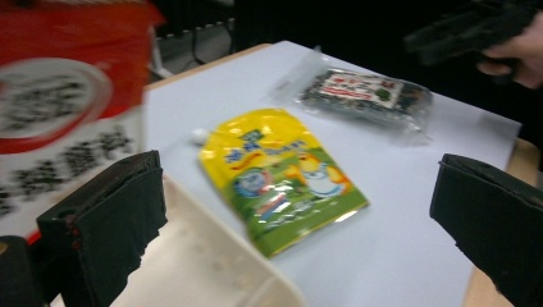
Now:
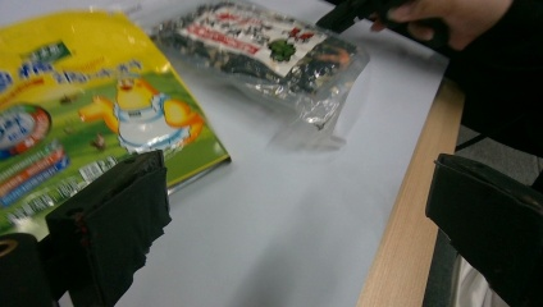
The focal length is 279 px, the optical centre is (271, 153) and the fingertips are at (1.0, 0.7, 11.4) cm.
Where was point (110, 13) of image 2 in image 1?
[278, 110]
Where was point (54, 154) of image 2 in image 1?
[279, 195]
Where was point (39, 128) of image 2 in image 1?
[267, 181]
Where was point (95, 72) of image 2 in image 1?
[281, 148]
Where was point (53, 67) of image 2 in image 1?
[259, 145]
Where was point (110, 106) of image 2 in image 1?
[298, 170]
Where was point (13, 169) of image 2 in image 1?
[262, 202]
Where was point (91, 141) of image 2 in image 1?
[295, 189]
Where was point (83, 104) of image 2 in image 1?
[284, 168]
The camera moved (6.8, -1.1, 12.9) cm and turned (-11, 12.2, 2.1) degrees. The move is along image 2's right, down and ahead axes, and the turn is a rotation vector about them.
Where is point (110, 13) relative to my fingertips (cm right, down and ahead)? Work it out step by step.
Match in image 1: (278, 110)
Lens distortion: small
Without the rotation = (278, 110) rotated by (11, -12.2, -2.1) degrees = (214, 52)
Parallax in x = 214 - 110 = 104 px
Pixels from centre = 214 - 271 = -57 px
Depth = (focal length × move right - pixels from centre × move ahead) / parallax = (279 × 6.8 - (-57) × 12.9) / 104 = (1897.2 - (-735.3)) / 104 = 2632.5 / 104 = 25.3 cm
Right of the camera ≈ -14.7 cm
Down from the camera ≈ -12.9 cm
From the fingertips = (right, down, depth) - fingertips = (-14.7, -12.9, 25.3) - (1.0, 0.7, 11.4) = (-15.7, -13.6, 13.9) cm
Would closing now pinch that exact spot? no
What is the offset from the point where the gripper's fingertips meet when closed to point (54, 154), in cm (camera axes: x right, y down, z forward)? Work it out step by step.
Match in image 1: (279, 195)
Lens distortion: small
Without the rotation = (279, 195) rotated by (11, -12.2, -2.1) degrees = (220, 142)
Parallax in x = 220 - 54 = 166 px
Pixels from centre = 220 - 271 = -51 px
Depth = (focal length × move right - pixels from centre × move ahead) / parallax = (279 × 6.8 - (-51) × 12.9) / 166 = (1897.2 - (-657.9)) / 166 = 2555.1 / 166 = 15.4 cm
Right of the camera = (x - centre x) × depth / focal length = (54 - 271) × 15.4 / 279 = -12.0 cm
Down from the camera = (y - centre y) × depth / focal length = (154 - 153) × 15.4 / 279 = 0.1 cm
From the fingertips = (right, down, depth) - fingertips = (-12.0, 0.1, 15.4) - (1.0, 0.7, 11.4) = (-13.0, -0.6, 4.0) cm
Would closing now pinch that exact spot? no
